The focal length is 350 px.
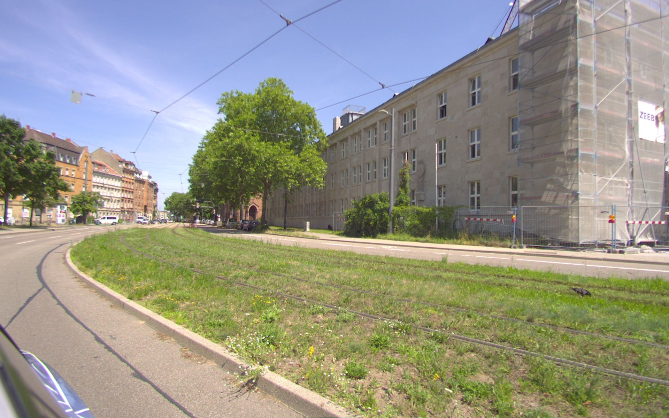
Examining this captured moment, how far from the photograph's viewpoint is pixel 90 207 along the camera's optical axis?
65.4 meters

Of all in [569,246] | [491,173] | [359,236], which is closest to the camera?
[569,246]

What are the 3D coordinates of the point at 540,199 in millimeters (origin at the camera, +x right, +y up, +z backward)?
(10506, 395, -17282)

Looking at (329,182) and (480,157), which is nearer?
(480,157)

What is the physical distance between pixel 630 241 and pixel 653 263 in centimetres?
550

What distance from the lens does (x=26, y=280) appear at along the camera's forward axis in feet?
26.7

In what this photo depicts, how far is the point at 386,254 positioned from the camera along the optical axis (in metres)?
15.1

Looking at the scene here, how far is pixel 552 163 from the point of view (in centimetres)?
1840

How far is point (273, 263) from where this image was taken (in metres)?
10.8

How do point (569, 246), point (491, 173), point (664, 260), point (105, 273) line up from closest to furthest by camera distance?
point (105, 273)
point (664, 260)
point (569, 246)
point (491, 173)

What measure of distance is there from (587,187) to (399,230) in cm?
1082

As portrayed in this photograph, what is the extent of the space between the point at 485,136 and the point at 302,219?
122 ft

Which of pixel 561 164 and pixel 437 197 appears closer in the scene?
pixel 561 164

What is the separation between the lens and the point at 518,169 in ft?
66.4

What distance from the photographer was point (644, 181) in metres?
17.3

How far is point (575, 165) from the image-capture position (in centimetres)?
1585

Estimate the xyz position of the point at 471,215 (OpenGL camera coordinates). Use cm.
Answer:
(951, -49, -2326)

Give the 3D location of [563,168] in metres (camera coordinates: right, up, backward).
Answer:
(12.03, 1.98, -17.83)

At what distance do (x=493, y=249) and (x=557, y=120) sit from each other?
7.77 m

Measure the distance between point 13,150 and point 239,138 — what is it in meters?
23.9

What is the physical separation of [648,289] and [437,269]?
4638 millimetres

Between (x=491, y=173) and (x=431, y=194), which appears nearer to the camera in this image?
(x=491, y=173)

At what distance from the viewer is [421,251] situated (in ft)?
54.7
